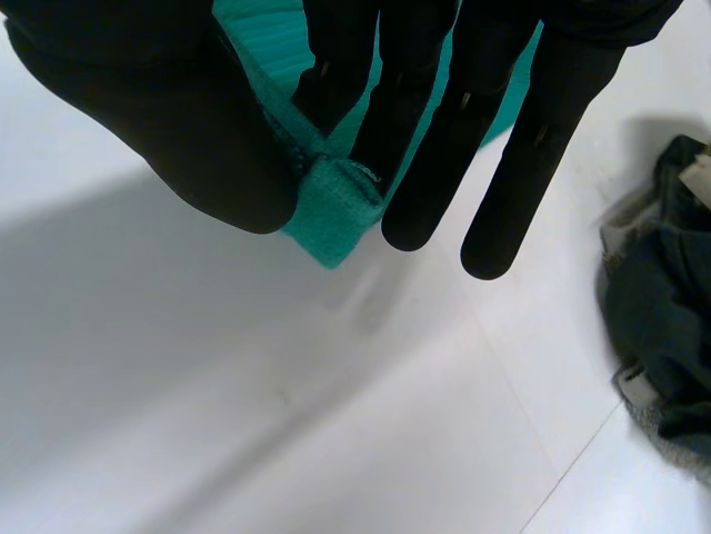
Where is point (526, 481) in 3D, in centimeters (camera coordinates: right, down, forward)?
(8.6, 10.7, 21.3)

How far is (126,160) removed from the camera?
0.162m

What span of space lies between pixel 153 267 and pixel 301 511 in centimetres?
10.5

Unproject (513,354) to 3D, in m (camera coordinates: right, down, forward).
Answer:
(0.085, 0.047, 0.228)

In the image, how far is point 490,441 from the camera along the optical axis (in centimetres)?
20.8

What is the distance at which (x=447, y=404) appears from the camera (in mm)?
202

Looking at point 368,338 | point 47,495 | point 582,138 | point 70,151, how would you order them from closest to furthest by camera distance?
point 47,495 → point 70,151 → point 368,338 → point 582,138

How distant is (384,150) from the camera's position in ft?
0.441

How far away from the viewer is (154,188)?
0.164 metres

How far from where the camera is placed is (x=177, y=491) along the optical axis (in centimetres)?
14.5

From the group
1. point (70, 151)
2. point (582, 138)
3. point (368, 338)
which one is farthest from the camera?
point (582, 138)

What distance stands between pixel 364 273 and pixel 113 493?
122 mm

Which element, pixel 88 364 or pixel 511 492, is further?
pixel 511 492

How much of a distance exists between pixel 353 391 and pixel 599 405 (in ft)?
0.522

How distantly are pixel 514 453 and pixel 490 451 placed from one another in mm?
16

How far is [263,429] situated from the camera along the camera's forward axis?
0.162 metres

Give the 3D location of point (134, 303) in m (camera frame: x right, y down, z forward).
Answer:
(-0.076, 0.014, 0.152)

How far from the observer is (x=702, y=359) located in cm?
22.4

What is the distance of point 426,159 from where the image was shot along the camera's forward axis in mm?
130

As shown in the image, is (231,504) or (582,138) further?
(582,138)

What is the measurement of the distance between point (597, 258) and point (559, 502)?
5.78 inches

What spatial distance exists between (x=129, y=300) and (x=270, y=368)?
0.056m

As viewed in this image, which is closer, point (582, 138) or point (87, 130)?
point (87, 130)
